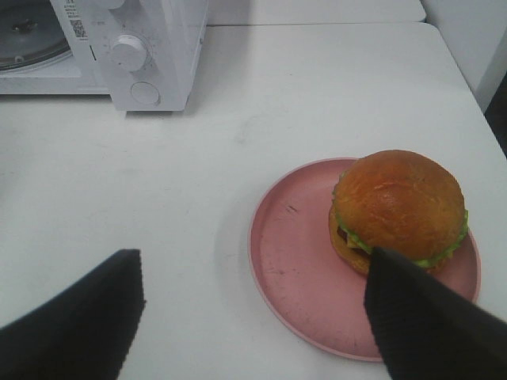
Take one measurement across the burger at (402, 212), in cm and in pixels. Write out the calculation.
Physical span ≈ 11.5 cm
Opposite edges: (328, 214), (467, 211)
Apparent span = √((467 − 328)² + (214 − 211)²) = 139 px
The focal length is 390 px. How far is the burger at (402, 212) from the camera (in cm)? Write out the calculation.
Depth = focal length × physical span ÷ apparent span = 390 × 11.5 ÷ 139 = 32.3 cm
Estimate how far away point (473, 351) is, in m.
0.069
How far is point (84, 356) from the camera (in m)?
0.082
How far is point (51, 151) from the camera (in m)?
0.506
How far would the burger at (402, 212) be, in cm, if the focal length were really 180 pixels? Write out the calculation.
Depth = focal length × physical span ÷ apparent span = 180 × 11.5 ÷ 139 = 14.9 cm
